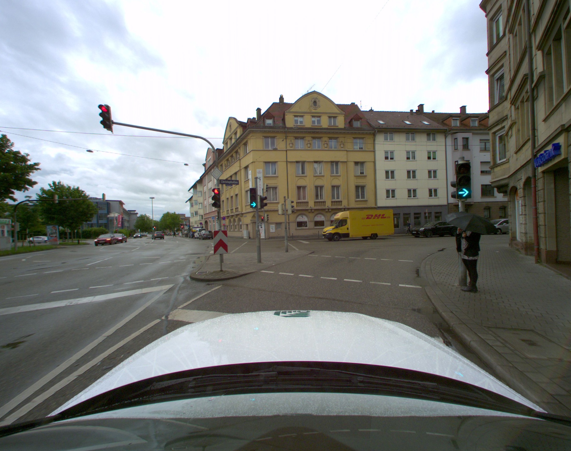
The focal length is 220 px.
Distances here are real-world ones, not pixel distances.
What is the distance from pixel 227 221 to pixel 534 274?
119ft

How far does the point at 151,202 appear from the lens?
56.2 m

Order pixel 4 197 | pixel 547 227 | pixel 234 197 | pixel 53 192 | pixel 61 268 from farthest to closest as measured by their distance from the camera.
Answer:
pixel 53 192
pixel 234 197
pixel 4 197
pixel 61 268
pixel 547 227

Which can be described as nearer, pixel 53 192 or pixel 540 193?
pixel 540 193

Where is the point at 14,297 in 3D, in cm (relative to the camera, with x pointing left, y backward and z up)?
(645, -540, -170)

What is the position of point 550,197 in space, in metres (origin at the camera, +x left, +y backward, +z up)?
(-8.44, -6.91, 0.88)

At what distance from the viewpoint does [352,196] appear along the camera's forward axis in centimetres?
2941

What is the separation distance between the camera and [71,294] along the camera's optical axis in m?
5.46

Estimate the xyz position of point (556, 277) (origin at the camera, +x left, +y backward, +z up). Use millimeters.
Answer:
(-6796, -5436, -1284)

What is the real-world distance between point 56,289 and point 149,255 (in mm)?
7669

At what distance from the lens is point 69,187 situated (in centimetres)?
3922

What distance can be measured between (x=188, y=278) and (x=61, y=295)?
2.79 metres

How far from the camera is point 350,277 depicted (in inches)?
257

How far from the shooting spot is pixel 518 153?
9595 millimetres

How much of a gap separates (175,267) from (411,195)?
102 ft

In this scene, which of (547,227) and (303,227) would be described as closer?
(547,227)

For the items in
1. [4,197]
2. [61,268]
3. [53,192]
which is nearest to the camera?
[61,268]

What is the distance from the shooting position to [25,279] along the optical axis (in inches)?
297

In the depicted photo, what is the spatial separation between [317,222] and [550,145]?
1196 inches

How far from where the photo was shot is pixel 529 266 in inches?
267

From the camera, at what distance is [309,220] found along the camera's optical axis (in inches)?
1137

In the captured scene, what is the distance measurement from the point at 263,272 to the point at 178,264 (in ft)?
15.0

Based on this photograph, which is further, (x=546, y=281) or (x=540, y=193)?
(x=540, y=193)
